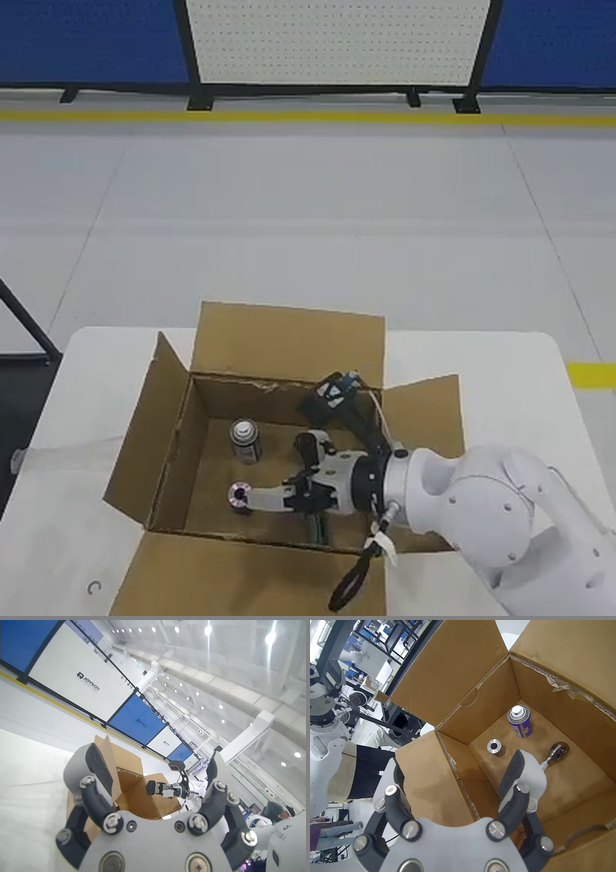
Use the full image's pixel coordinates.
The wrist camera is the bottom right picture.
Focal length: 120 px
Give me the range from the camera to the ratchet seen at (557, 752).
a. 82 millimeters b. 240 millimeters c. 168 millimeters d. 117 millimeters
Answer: b
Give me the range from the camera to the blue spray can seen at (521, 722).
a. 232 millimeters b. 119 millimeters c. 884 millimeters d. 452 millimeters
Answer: a
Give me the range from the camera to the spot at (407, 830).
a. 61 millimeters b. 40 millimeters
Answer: a
